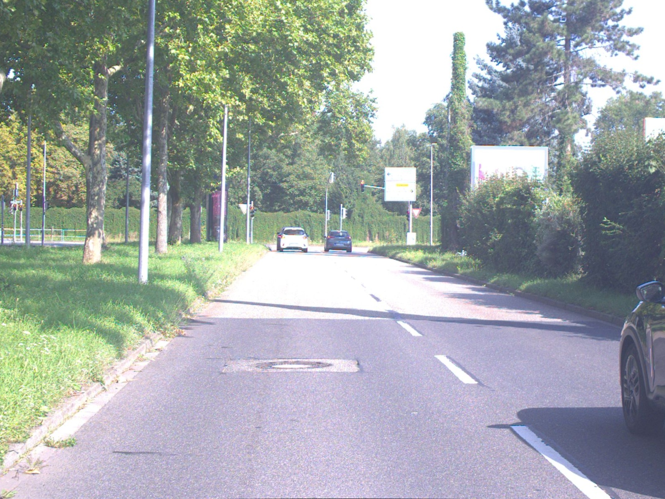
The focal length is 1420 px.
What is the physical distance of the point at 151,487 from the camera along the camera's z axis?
27.9 ft

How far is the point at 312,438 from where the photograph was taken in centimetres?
1039

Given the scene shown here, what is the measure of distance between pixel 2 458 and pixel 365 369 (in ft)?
24.0

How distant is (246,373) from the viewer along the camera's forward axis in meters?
15.2

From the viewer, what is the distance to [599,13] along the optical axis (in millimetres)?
72658

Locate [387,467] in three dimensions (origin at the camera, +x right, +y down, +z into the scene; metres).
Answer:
(0.36, 1.41, 9.29)

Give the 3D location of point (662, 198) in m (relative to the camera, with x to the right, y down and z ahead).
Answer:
(5.85, -0.89, 25.22)

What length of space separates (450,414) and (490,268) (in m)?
36.8

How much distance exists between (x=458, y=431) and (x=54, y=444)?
305 centimetres

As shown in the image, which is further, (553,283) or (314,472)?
(553,283)

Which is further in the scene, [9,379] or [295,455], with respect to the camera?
[9,379]

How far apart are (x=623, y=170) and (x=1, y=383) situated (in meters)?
18.4

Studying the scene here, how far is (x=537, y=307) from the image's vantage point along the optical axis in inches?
1108

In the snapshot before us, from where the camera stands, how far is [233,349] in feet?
58.7

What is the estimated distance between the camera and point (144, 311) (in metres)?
18.9

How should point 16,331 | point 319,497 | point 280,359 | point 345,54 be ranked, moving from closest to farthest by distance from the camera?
point 319,497
point 16,331
point 280,359
point 345,54

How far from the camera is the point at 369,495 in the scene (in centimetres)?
818

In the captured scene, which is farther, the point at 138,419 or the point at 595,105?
the point at 595,105

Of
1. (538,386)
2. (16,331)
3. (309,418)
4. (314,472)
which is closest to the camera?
(314,472)

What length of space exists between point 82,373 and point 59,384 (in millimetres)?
659

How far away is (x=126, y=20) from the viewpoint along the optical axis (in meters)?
29.4

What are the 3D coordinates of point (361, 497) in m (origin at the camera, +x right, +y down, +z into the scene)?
(0.17, 1.41, 8.17)

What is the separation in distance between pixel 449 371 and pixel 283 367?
72.7 inches
